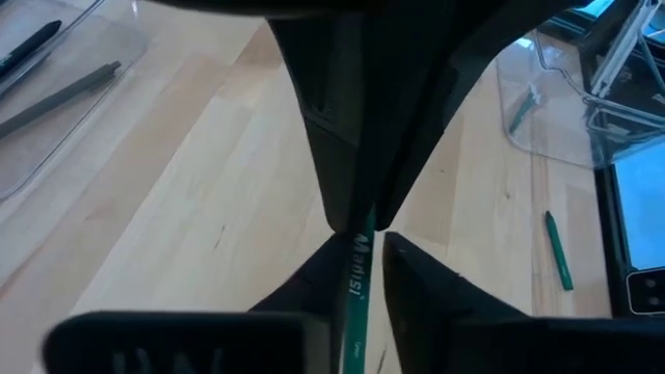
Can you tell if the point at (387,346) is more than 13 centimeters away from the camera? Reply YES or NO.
YES.
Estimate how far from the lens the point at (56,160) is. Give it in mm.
295
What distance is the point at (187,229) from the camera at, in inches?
11.5
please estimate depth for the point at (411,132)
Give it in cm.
8.5
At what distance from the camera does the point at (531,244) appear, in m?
0.363
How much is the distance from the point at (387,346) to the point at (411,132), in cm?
24.9
